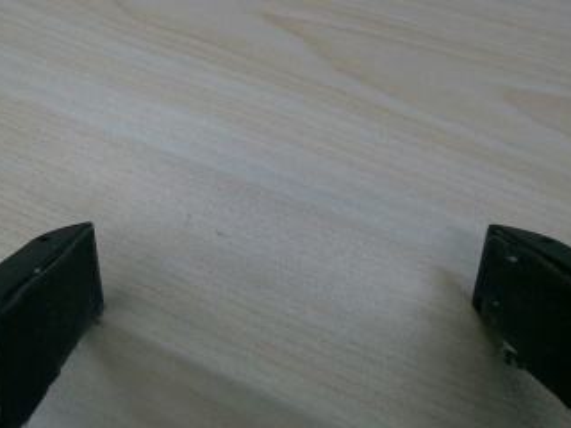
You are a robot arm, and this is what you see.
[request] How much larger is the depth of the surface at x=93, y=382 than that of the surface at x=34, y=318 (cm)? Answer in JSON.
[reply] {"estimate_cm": 2.8}
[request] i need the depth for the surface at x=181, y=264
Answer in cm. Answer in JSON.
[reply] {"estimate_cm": 10.3}
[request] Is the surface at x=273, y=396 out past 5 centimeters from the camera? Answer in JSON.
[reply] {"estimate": true}
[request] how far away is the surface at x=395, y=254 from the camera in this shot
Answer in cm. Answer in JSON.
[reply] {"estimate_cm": 11.0}
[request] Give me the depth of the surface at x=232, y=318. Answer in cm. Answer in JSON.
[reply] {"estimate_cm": 9.8}
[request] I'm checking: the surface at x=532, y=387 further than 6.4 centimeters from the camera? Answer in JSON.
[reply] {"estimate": true}
